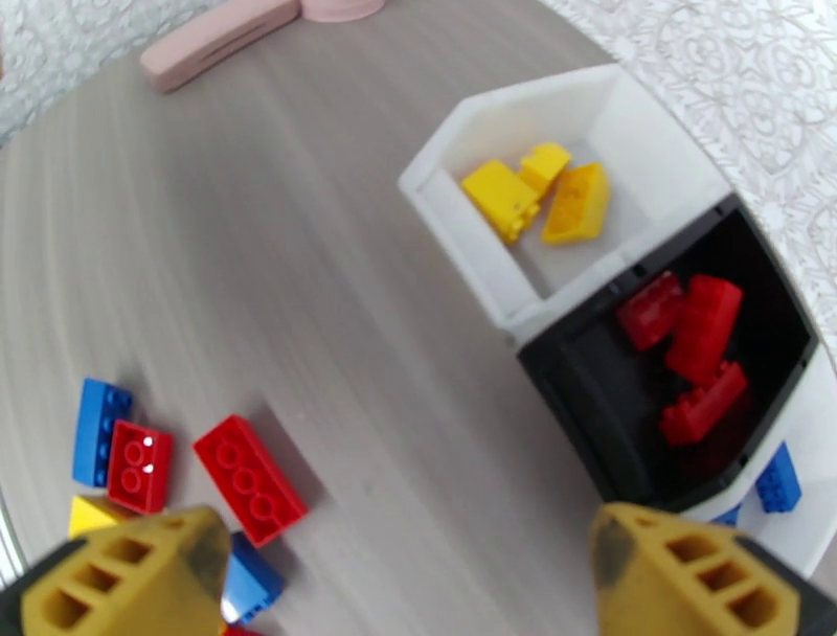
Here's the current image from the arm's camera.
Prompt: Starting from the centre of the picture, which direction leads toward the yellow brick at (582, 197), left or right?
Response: Right

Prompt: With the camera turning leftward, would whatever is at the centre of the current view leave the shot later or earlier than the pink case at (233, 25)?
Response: Earlier

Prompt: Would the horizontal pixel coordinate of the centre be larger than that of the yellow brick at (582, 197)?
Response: No

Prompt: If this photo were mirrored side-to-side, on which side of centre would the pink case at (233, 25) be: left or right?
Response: Right

